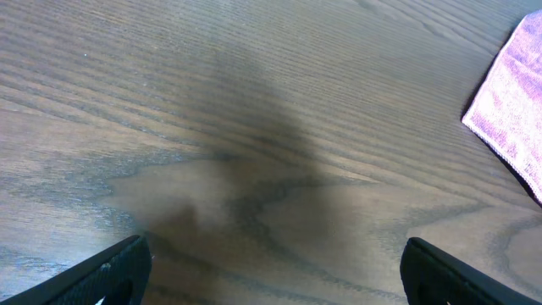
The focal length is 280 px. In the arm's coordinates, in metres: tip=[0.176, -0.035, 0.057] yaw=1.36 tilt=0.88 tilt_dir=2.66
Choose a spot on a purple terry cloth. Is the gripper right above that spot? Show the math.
Purple terry cloth: at (503, 117)
Where the gripper would land: (233, 254)
Offset right in the picture: about 0.268 m
Offset up in the picture: about 0.135 m
Picture right, in the arm's axes = (cos(yaw), sin(yaw)) = (cos(1.36), sin(1.36)) = (0.209, 0.978)
Picture up, in the arm's axes = (-sin(yaw), cos(yaw)) = (-0.978, 0.209)
Move = offset right * picture right + offset up * picture up = 0.268 * (0.209, 0.978) + 0.135 * (-0.978, 0.209) = (-0.076, 0.290) m
Goal = tip + move = (0.176, -0.035) + (-0.076, 0.290) = (0.100, 0.255) m
Distance to move = sqrt((-0.076)^2 + 0.290^2) = 0.300 m
Lined up (within 0.02 m)? 0.300 >= 0.02, so no
